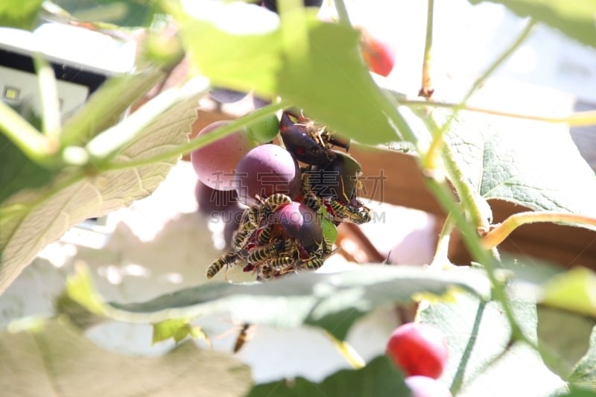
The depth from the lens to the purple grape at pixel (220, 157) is 0.350 m.
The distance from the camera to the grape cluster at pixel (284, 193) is 0.330 m.
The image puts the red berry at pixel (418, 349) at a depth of 0.292 m.
